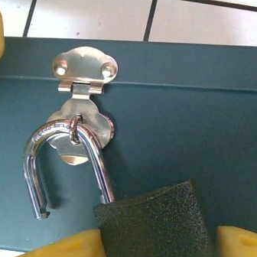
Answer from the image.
To face the black padlock at column 157, row 239 head-on, the hand should translate 0.1 cm left and 1.0 cm up.
